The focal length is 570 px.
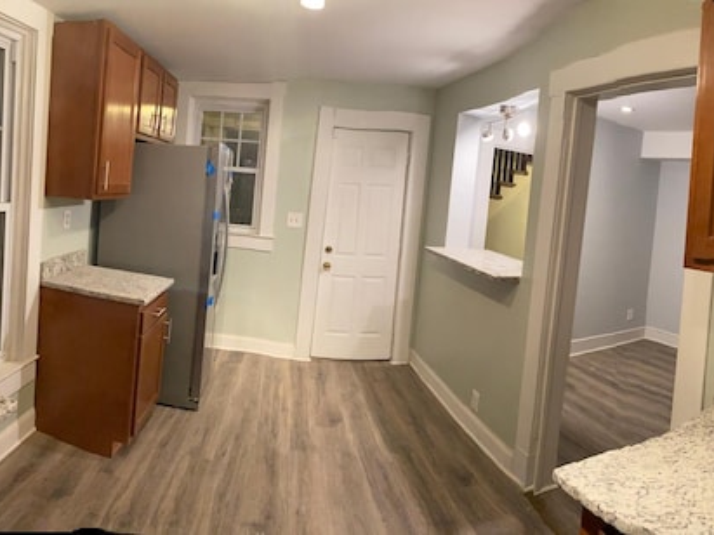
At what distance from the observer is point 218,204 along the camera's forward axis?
324 centimetres

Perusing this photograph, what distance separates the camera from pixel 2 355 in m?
2.69

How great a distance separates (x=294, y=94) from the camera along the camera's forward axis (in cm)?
425

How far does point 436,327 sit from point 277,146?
178 centimetres

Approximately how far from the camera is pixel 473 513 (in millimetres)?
2401

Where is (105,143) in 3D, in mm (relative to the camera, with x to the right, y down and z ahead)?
(-1177, -583, 2738)

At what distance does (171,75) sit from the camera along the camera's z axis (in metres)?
3.88

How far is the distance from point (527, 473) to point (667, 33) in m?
1.89

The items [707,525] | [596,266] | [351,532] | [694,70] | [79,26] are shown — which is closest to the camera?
[707,525]

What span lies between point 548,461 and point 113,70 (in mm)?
2742

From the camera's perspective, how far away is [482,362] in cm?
315

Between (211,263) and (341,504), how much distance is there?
1504 mm

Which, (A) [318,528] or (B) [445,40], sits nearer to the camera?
(A) [318,528]

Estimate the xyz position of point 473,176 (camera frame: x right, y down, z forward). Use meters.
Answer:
(0.82, -0.64, 3.98)

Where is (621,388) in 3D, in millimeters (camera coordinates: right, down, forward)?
(1998, 912, 4244)

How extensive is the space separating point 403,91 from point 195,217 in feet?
6.29

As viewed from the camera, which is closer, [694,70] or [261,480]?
[694,70]

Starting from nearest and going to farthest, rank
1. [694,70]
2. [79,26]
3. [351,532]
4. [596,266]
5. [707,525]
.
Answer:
[707,525] < [694,70] < [351,532] < [79,26] < [596,266]

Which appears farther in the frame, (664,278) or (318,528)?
(664,278)

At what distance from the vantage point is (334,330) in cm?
446

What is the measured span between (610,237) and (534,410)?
3.19 meters

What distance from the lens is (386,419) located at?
3.40 meters

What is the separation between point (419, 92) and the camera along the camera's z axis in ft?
14.0
